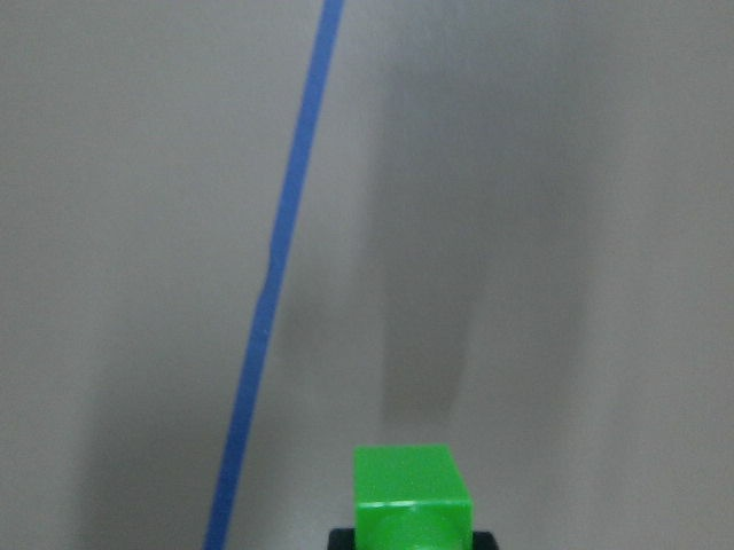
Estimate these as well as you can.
How far away from the viewer does pixel (208, 18) sit? Measure in millimetres.

approx. 265 millimetres

Give me the range from the camera to pixel (387, 229). Measure in millimetres.

approx. 264 millimetres

Find the depth of pixel (289, 29). Measure in millimetres.

approx. 266 millimetres

Checking: how far is pixel (709, 352) from my camera right now? Measure in millimetres.

approx. 266 millimetres

the depth at pixel (629, 288)? Measure in millimetres.

approx. 266 millimetres

